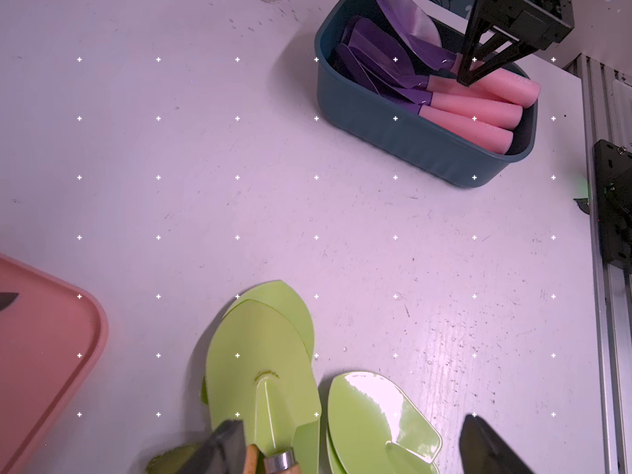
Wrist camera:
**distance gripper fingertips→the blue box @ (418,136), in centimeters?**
27.3

